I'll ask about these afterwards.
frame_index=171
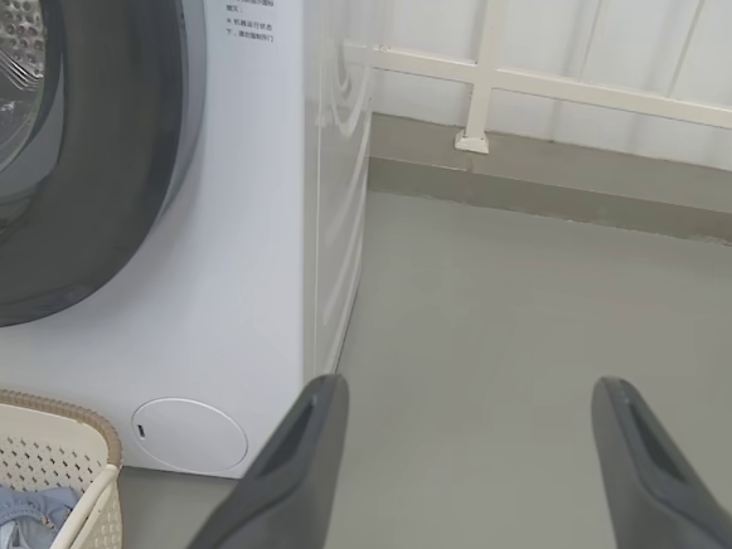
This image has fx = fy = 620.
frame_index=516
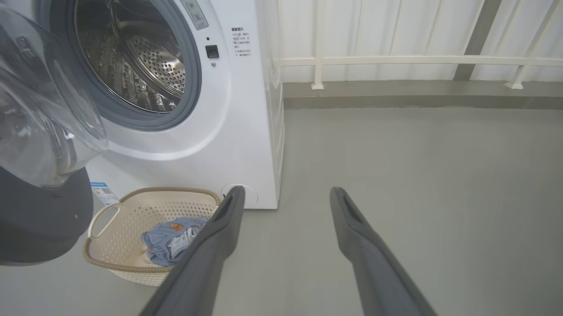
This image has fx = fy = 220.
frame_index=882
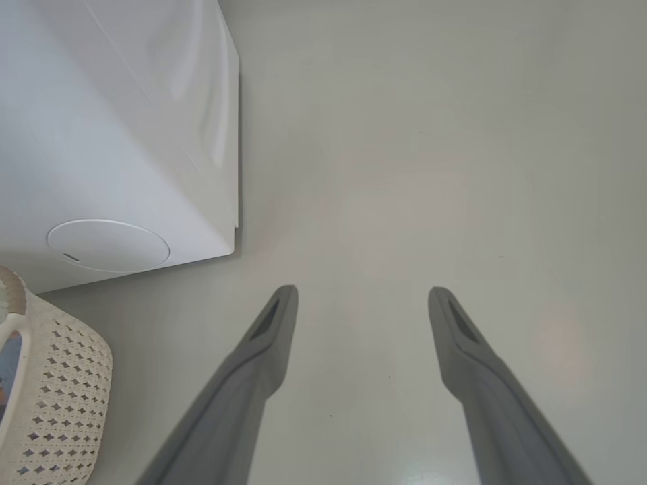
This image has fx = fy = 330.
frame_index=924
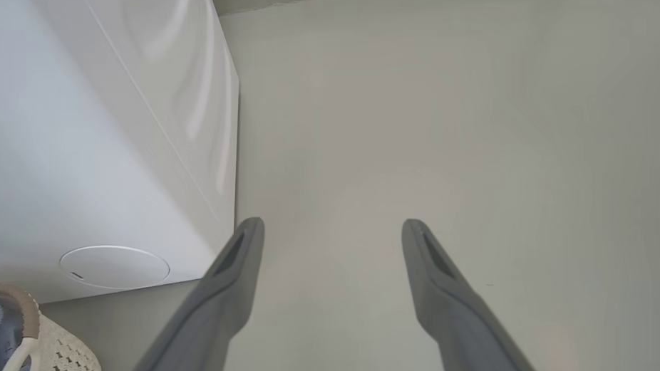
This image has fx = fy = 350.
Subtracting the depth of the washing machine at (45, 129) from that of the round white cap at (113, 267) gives 14 cm.
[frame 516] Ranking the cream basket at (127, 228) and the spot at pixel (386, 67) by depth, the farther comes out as the spot at pixel (386, 67).
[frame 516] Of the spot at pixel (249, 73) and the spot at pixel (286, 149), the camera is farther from the spot at pixel (286, 149).
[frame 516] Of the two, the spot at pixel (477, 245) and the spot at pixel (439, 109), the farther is the spot at pixel (439, 109).
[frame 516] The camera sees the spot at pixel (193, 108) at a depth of 46 cm.
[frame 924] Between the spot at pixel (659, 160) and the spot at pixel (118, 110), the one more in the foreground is the spot at pixel (118, 110).
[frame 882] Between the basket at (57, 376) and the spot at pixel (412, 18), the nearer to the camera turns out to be the basket at (57, 376).
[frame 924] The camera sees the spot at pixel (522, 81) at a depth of 58 cm.
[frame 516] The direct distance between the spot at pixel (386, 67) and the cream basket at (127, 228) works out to 137 cm.
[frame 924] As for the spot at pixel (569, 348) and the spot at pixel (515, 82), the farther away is the spot at pixel (515, 82).
